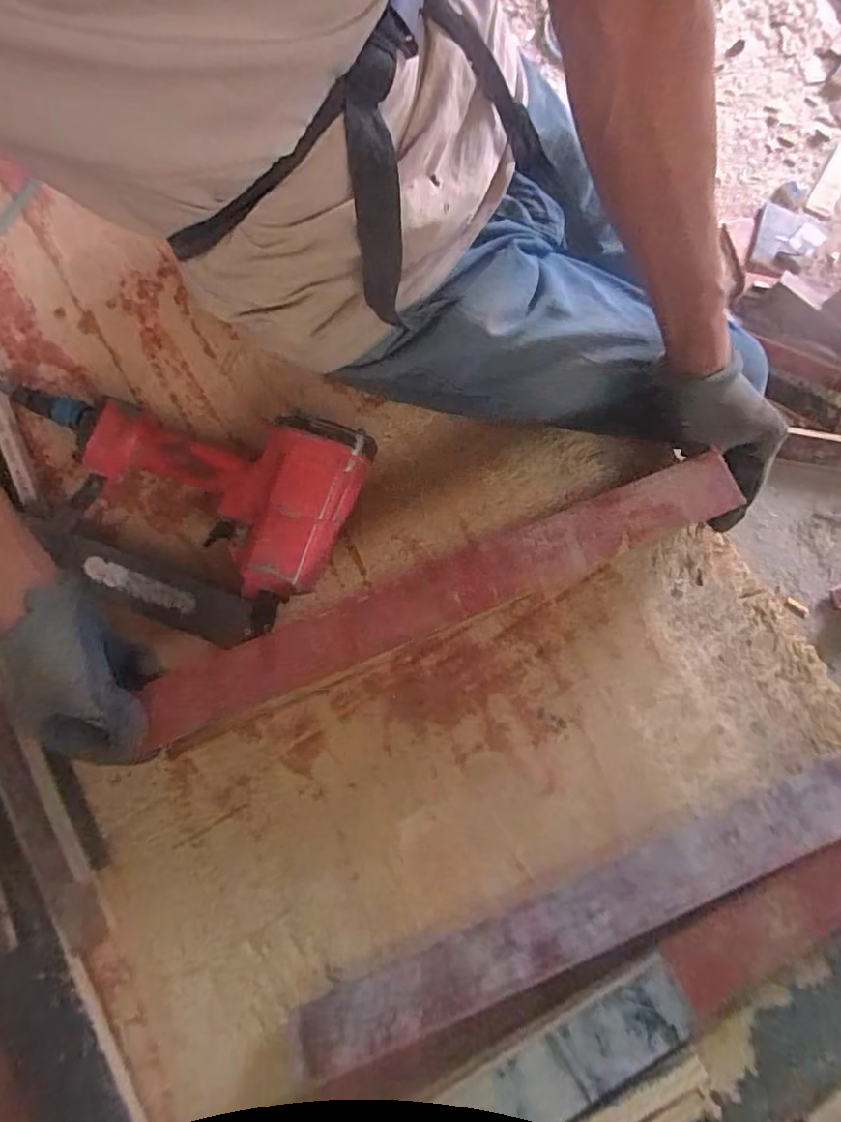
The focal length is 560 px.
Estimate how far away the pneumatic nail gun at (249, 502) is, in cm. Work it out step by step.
Endpoints: (12, 402), (373, 441)
Actual size ≈ 32.9 cm
Size in pixels = √((373 - 12)² + (441 - 402)²) = 363 px
Depth = focal length × actual size / size in pixels = 560 × 32.9 / 363 = 50.8 cm
